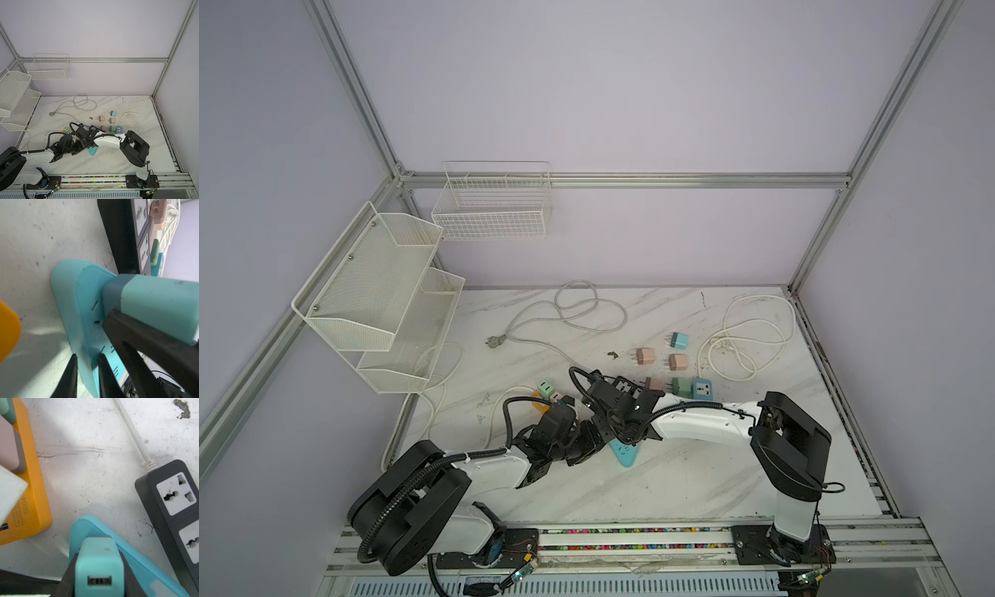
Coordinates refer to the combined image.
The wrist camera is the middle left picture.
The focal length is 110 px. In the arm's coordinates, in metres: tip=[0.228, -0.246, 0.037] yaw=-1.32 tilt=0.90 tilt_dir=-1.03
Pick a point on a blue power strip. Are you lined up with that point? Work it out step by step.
Blue power strip: at (68, 295)
Spot straight below the gripper: (87, 361)
Error right in the picture ≈ -0.017 m
Error up in the picture ≈ 0.056 m
Picture right, in the arm's axes = (cos(yaw), sin(yaw)) = (cos(-1.32), sin(-1.32)) = (0.248, -0.969)
Picture up, in the arm's axes = (-sin(yaw), cos(yaw)) = (0.969, 0.248)
Move = error right · picture right + error up · picture up = -0.017 · (0.248, -0.969) + 0.056 · (0.969, 0.248) = (0.050, 0.030) m
New position = tip + move = (0.228, -0.246) + (0.050, 0.030) = (0.278, -0.216) m
Distance to move = √(0.050² + 0.030²) = 0.058 m
Lined up (within 0.02 m)? 0.058 ≥ 0.02, so no
